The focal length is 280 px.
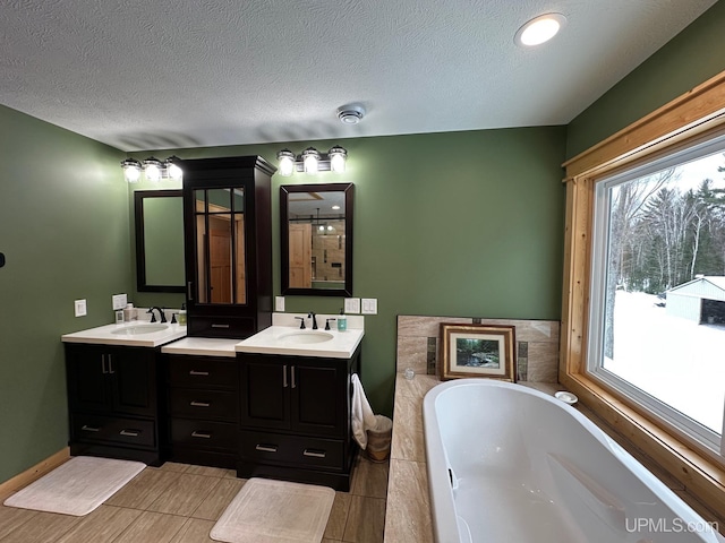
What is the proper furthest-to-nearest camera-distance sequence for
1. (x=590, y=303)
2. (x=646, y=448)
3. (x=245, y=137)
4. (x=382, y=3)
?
(x=245, y=137) > (x=590, y=303) > (x=646, y=448) > (x=382, y=3)

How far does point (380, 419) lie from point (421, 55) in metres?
2.32

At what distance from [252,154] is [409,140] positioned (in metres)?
1.30

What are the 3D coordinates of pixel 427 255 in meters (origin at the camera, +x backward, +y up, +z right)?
(-2.22, 0.13, 0.51)

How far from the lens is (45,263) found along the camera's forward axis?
6.53ft

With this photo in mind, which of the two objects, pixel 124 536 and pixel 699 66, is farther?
pixel 124 536

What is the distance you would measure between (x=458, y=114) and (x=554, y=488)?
7.45 ft

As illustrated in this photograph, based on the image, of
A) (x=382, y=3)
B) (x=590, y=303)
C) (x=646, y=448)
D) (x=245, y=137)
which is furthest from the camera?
(x=245, y=137)

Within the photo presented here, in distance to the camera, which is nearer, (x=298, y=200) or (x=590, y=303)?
(x=590, y=303)

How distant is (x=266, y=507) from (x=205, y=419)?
713 mm

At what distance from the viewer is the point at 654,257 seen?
1.45m

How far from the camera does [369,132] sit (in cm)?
216

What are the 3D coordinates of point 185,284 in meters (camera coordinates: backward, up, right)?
(-2.46, -0.11, -1.54)

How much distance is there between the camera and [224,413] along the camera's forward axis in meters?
1.97

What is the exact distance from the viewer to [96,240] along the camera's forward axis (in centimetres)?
231

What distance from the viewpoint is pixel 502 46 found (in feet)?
4.18

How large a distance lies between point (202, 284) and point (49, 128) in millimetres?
1479

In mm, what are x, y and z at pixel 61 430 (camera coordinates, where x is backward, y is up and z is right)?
(-2080, -1167, -2205)

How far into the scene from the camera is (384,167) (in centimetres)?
222

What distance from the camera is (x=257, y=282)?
2184 millimetres

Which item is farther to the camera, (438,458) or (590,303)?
(590,303)

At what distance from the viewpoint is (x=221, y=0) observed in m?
1.04

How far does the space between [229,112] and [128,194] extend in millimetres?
1473
